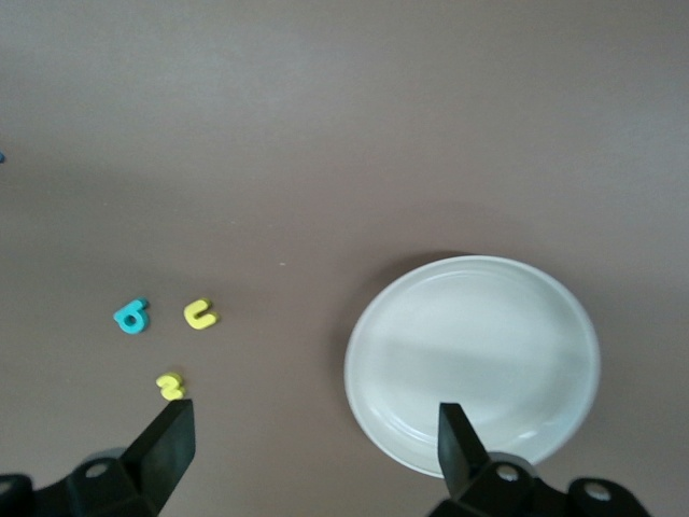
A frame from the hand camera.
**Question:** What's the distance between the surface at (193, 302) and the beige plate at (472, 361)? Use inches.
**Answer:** 9.8 inches

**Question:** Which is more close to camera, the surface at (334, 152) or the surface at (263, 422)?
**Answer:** the surface at (334, 152)

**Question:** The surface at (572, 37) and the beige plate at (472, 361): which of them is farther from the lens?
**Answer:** the beige plate at (472, 361)

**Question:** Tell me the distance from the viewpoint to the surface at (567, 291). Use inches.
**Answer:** 12.3 inches

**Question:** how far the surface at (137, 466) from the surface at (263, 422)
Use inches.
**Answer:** 11.7 inches

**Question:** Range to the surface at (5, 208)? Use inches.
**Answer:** 14.3 inches

